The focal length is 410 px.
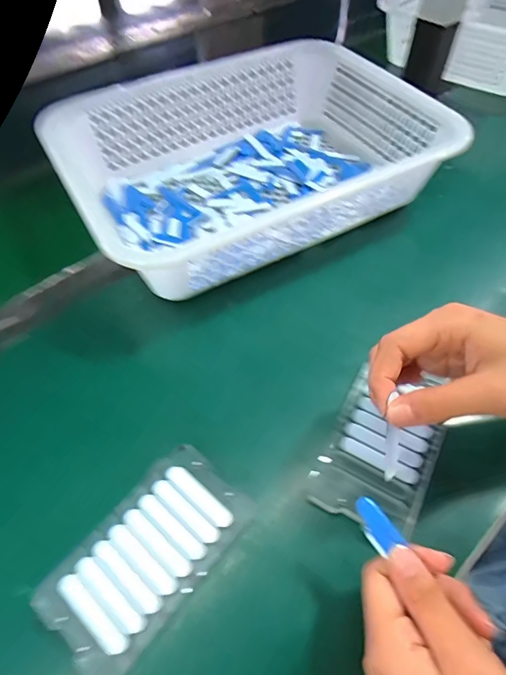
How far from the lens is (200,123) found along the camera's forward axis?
493 millimetres

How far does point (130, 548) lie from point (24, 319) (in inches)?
8.57

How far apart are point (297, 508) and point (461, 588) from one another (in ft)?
0.328

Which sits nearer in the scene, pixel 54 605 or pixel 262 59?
pixel 54 605

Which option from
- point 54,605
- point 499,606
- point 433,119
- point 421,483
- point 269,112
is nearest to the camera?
point 54,605

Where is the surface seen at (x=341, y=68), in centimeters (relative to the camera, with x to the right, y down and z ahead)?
(10.7, -32.4, 49.5)

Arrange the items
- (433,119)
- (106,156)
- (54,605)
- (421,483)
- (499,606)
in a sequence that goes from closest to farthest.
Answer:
(54,605) → (421,483) → (499,606) → (433,119) → (106,156)

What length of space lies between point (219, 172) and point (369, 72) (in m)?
0.205

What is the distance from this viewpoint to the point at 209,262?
0.336 meters

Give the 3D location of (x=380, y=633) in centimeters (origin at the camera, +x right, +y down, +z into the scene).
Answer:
(6.0, 13.9, 19.3)

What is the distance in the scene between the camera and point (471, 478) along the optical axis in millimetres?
295

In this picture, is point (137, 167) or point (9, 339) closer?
point (9, 339)

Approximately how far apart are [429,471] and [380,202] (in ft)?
0.865

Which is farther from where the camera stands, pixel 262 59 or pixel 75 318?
pixel 262 59

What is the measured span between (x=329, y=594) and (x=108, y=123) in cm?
47.7

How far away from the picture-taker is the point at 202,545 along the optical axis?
251mm

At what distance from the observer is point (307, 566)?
25.1cm

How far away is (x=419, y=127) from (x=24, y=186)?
1.538 feet

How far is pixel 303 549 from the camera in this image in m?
0.256

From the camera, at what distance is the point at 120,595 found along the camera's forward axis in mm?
236

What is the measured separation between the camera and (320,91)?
0.523m

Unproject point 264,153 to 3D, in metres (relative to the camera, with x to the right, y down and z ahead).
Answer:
(0.014, -0.223, 0.499)

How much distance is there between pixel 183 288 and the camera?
359 millimetres
